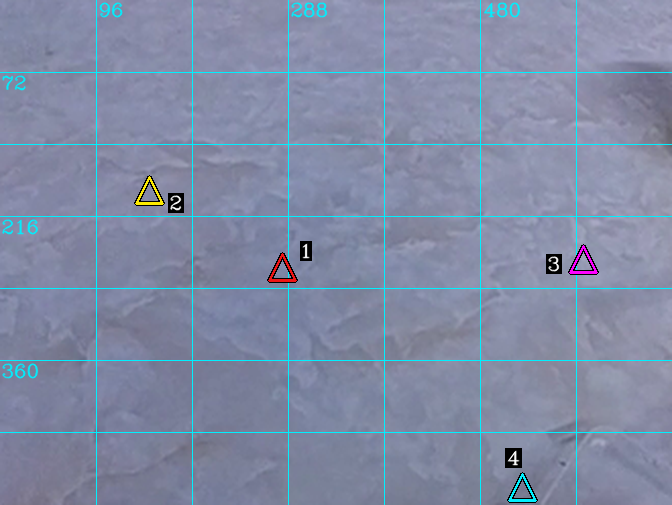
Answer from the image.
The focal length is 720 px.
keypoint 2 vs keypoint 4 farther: Keypoint 2.
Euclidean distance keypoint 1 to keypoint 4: 12.1 cm.
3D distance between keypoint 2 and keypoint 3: 18.8 cm.
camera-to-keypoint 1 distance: 27.6 cm.
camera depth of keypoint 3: 30.1 cm.
